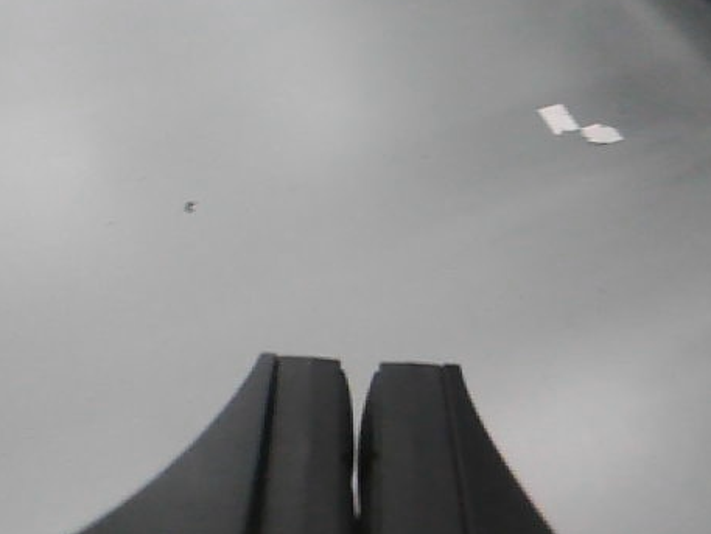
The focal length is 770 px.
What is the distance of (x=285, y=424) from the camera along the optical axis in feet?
0.35

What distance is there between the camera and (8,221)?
1297 millimetres

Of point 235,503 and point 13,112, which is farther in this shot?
point 13,112

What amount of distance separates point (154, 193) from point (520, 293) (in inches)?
25.73

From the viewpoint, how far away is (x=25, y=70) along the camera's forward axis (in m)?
1.49

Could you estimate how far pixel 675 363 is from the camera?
3.936ft

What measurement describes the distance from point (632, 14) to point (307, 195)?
2.747ft

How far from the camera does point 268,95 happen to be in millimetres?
1488

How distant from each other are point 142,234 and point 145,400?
1.025 ft

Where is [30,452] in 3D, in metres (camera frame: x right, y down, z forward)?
(-0.454, 0.259, 1.079)

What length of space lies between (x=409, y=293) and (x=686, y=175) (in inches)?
22.70

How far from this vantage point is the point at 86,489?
3.479 ft

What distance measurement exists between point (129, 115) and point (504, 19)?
2.634 ft

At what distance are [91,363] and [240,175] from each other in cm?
43.0

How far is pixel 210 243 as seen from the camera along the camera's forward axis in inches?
51.23

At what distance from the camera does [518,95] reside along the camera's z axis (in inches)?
59.39

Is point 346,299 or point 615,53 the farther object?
point 615,53

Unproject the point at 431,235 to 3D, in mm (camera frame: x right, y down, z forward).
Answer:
(131, -54, 1321)

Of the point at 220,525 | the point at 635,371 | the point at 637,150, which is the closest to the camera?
the point at 220,525

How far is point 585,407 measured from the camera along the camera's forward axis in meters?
1.15

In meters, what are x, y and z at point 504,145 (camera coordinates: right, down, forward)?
(0.281, -0.229, 1.446)

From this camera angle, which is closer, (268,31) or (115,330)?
(115,330)

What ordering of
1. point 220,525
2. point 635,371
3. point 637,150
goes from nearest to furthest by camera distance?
point 220,525 → point 635,371 → point 637,150
